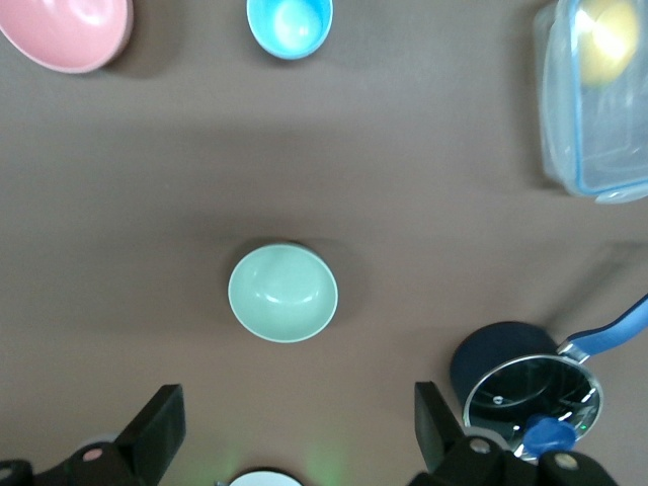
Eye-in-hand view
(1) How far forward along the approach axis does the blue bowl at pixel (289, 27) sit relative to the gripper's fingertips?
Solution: 28.4 cm.
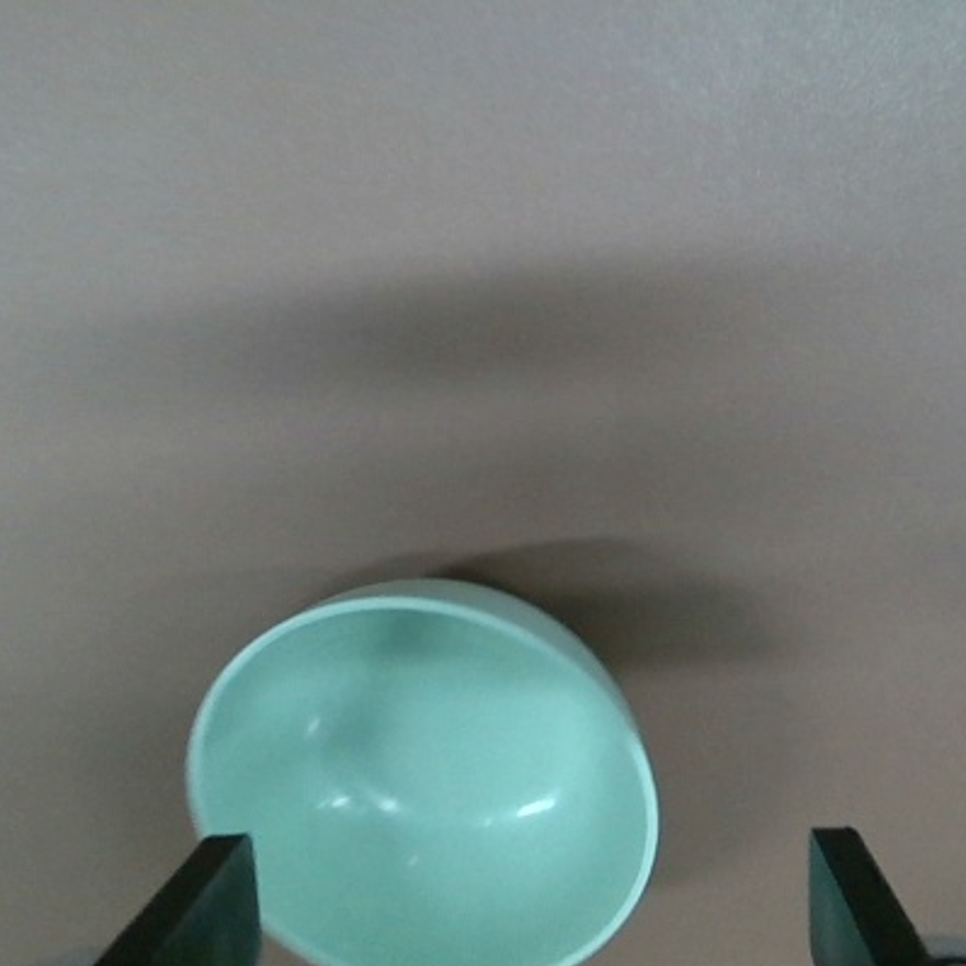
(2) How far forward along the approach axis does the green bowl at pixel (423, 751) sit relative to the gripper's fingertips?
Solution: 14.5 cm.
